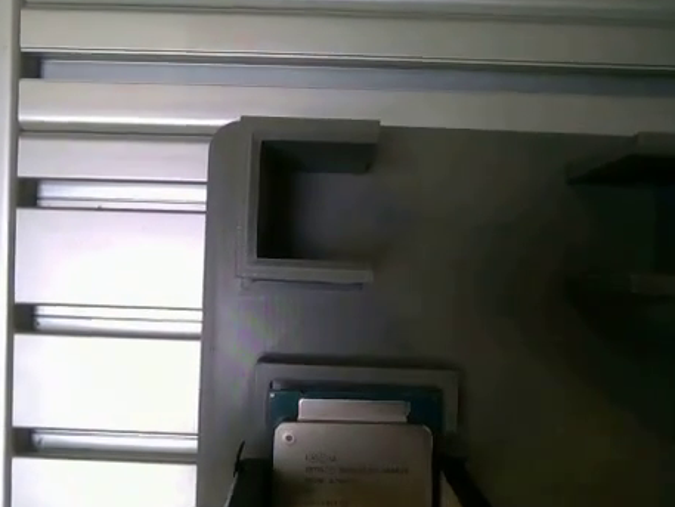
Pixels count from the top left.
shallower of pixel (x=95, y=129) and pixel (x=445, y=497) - pixel (x=445, y=497)
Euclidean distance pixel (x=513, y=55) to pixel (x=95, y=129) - 5 in
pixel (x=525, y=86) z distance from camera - 7 in
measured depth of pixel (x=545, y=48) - 7 in
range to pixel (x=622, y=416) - 7 in
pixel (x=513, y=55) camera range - 7 in
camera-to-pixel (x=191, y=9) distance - 7 in
